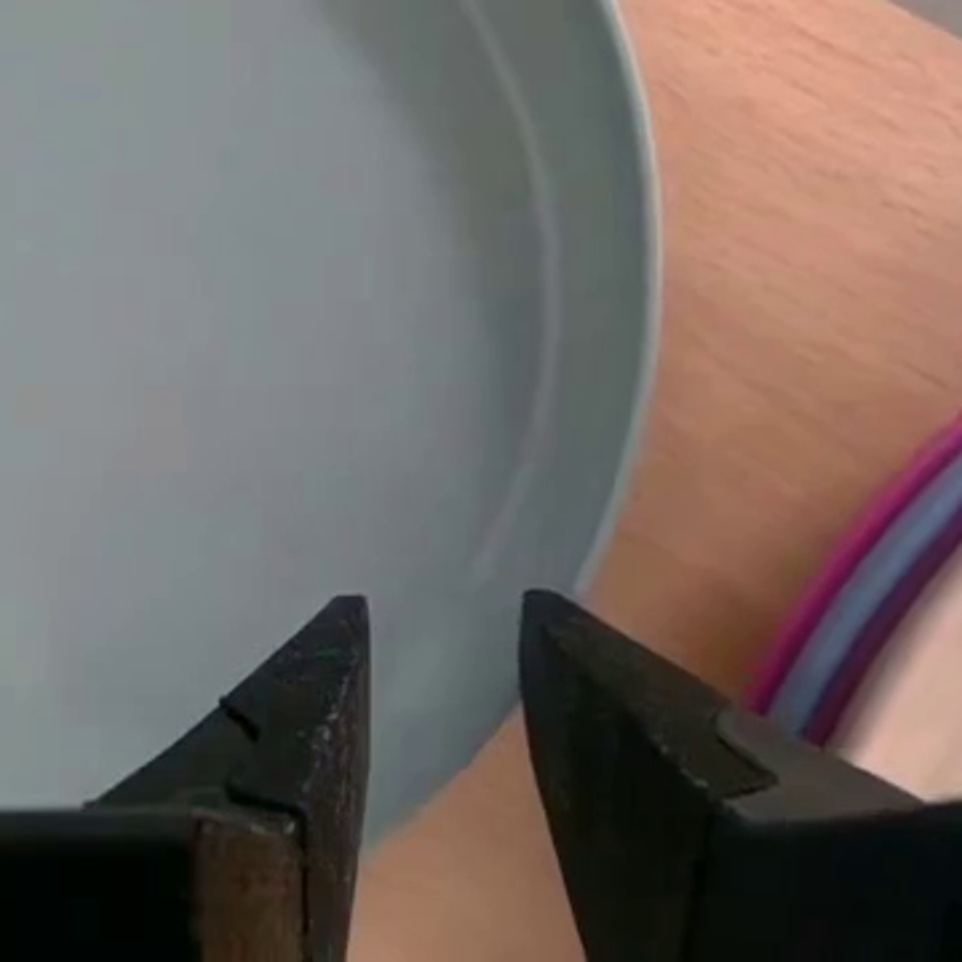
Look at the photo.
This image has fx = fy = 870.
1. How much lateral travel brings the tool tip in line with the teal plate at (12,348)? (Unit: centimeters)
6.6 centimeters left
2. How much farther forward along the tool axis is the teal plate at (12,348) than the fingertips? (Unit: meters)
About 0.035 meters
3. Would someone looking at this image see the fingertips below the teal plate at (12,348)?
Yes
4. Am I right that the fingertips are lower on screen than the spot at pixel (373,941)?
No
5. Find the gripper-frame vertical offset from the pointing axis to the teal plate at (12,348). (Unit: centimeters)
2.9 centimeters up
